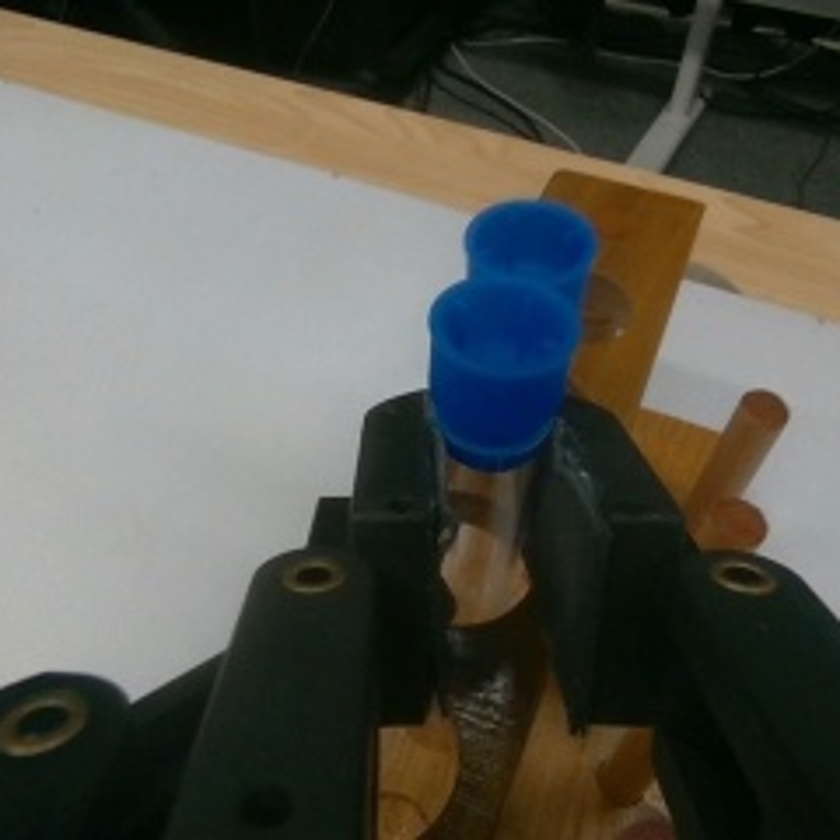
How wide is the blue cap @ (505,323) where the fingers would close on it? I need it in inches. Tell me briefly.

The real width of the blue cap @ (505,323) is roughly 0.5 inches.

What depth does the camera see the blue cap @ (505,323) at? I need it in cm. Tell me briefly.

The distance from the camera to the blue cap @ (505,323) is 7.4 centimeters.

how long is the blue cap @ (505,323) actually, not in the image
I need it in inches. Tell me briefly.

From one end to the other, the blue cap @ (505,323) is roughly 0.7 inches.

